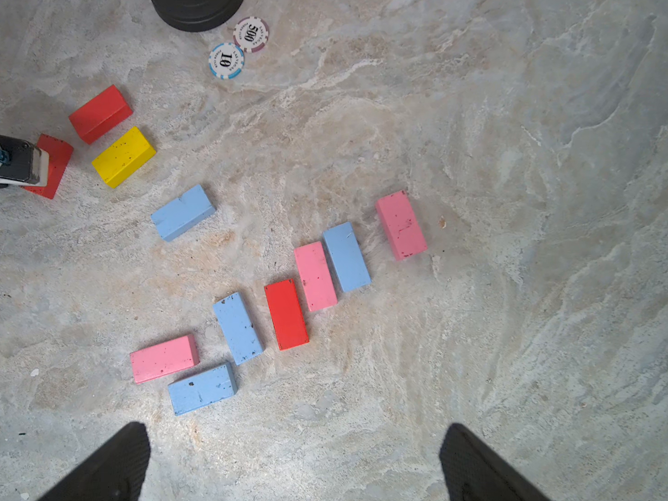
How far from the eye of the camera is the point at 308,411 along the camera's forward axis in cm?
29.4

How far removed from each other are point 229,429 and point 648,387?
15.45 inches

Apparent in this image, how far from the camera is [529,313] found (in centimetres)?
32.5

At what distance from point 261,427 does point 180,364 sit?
9.8 cm

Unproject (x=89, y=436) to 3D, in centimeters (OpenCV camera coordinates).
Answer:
(-24.4, 17.3, 27.1)

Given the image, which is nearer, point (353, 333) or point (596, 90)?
point (353, 333)

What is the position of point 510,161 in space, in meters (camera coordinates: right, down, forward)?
(0.177, -0.085, 0.347)

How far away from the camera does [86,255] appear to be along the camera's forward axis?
297mm

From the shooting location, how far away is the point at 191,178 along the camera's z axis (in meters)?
0.32

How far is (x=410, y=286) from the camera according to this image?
320 mm

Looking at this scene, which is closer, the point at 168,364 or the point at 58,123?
the point at 168,364

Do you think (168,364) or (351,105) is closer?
(168,364)

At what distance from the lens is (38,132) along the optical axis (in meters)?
0.31

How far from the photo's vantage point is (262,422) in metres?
0.29

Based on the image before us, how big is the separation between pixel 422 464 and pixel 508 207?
0.814 ft

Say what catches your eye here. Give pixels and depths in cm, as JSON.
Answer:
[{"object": "yellow block", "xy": [123, 156], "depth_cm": 30.2}]

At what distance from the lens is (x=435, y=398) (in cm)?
30.6

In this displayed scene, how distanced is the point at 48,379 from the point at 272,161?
0.32 metres
